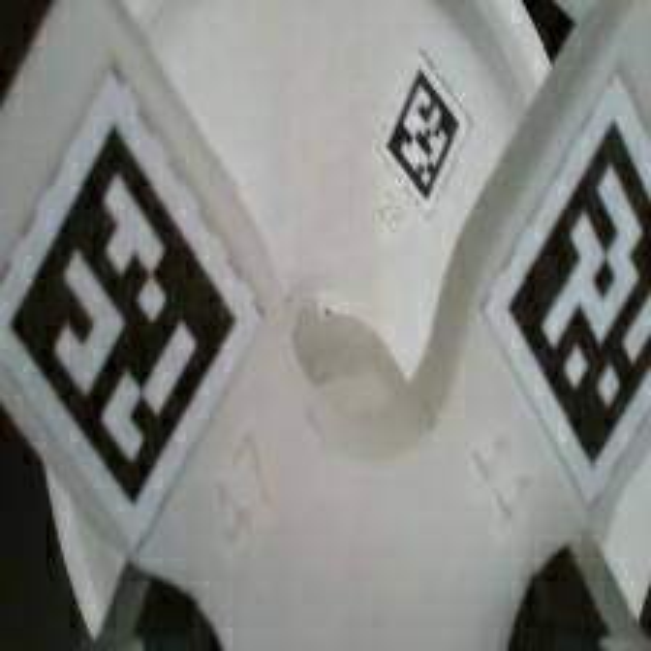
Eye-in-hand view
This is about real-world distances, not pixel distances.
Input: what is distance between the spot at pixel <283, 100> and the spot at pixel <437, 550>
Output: about 12.5 cm
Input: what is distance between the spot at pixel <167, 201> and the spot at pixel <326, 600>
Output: about 4.0 cm
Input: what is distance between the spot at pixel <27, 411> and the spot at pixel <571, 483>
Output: about 7.7 cm
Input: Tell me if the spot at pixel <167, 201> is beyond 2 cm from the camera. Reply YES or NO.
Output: YES
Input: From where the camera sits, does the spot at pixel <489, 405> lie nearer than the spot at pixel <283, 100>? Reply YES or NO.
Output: YES
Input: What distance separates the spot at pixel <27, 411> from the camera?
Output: about 6.1 cm
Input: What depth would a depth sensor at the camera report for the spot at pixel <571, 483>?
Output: about 7.0 cm
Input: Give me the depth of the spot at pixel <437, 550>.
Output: about 7.1 cm
